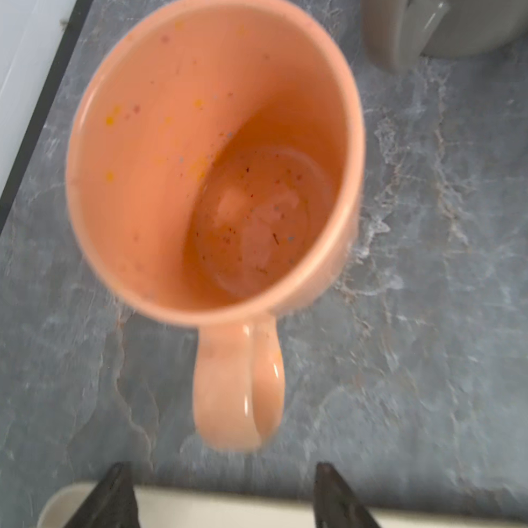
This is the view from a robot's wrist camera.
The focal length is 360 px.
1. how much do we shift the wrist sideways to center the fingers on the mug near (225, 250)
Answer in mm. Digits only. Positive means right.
3
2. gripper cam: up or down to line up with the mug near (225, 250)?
up
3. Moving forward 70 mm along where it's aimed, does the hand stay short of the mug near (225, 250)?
yep
